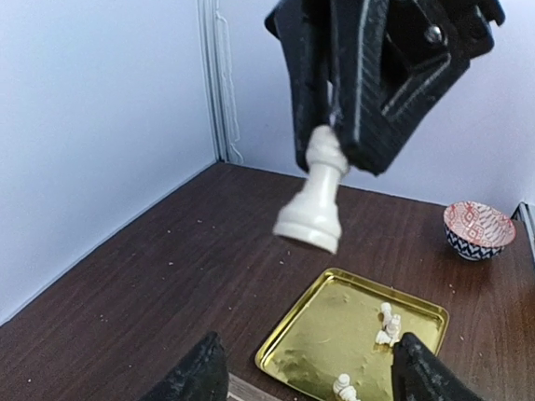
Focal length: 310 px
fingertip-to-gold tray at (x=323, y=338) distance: 0.268 meters
